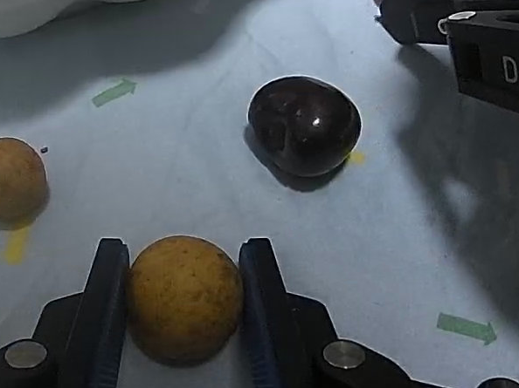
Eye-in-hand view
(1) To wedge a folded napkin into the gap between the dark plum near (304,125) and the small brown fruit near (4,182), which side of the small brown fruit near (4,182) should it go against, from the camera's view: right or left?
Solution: right
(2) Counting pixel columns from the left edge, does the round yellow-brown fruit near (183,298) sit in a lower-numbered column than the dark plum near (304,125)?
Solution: yes
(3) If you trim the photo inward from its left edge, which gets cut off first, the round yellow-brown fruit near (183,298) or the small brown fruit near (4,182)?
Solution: the small brown fruit
